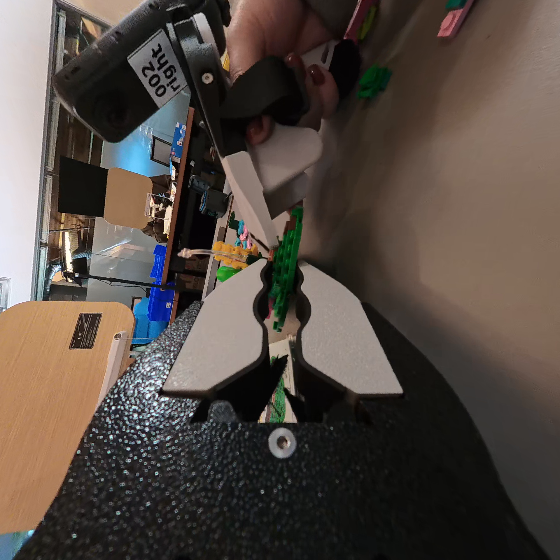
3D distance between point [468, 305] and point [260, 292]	7.8 centimeters
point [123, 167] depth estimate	330.1 centimeters
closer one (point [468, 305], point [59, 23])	point [468, 305]
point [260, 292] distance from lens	10.0 centimeters
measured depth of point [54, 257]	343.9 centimeters
